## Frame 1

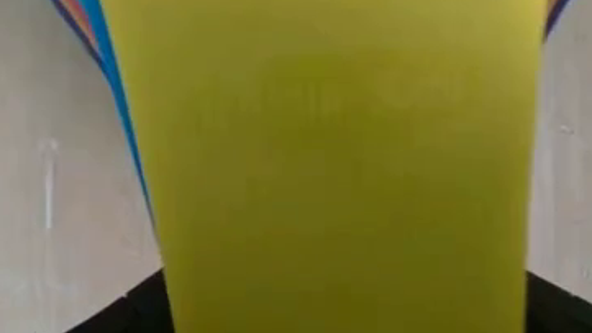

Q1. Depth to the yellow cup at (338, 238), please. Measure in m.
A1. 0.056 meters

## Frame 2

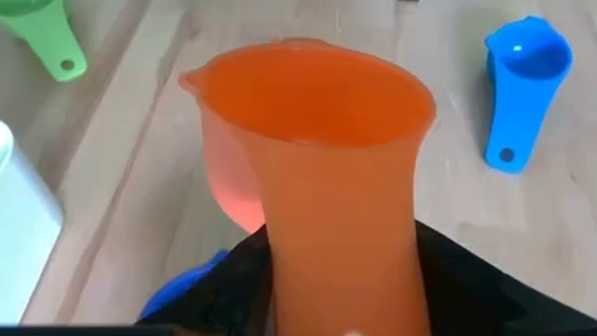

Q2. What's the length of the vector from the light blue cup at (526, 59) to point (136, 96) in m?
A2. 0.325 meters

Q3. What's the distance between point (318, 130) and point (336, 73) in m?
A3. 0.024 meters

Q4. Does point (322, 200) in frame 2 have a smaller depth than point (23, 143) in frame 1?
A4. yes

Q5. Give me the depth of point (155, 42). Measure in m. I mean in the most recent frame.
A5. 0.382 meters

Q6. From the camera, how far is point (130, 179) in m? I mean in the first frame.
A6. 0.129 meters

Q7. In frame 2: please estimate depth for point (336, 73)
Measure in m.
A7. 0.170 meters

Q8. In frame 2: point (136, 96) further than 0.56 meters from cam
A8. no

